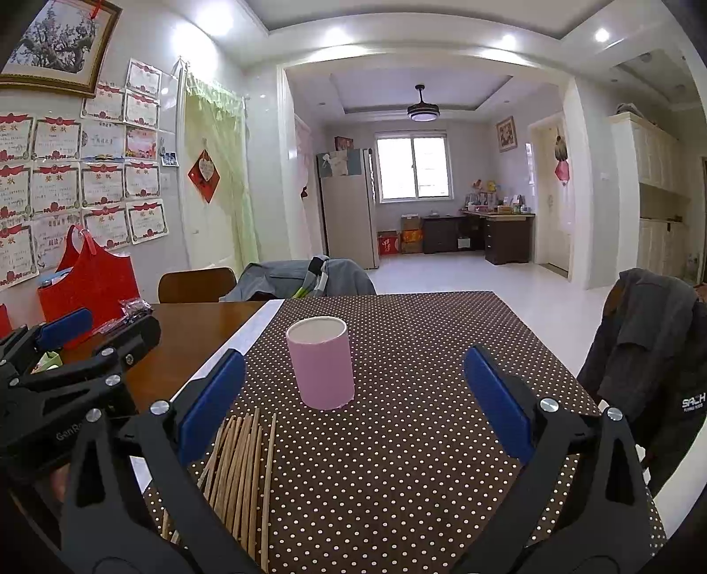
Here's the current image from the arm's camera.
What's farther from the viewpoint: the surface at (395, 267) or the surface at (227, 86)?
surface at (395, 267)
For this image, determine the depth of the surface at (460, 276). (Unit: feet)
10.9
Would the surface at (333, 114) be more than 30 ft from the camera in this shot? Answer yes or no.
No
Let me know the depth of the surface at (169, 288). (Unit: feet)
3.4
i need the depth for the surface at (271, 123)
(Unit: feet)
7.2
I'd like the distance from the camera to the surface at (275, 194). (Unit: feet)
7.8
